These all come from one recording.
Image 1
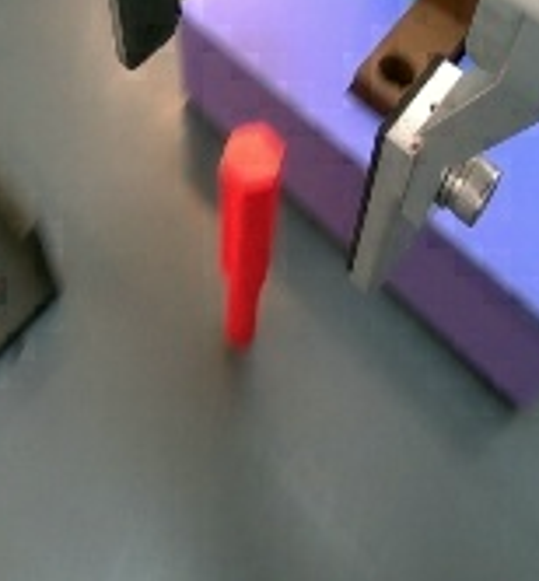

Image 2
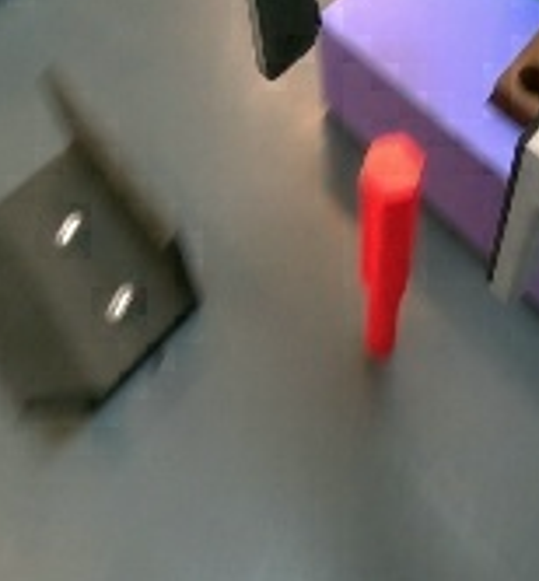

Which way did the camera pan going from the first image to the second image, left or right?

left

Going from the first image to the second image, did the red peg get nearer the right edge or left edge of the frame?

right edge

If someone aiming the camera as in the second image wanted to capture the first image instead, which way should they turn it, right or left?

right

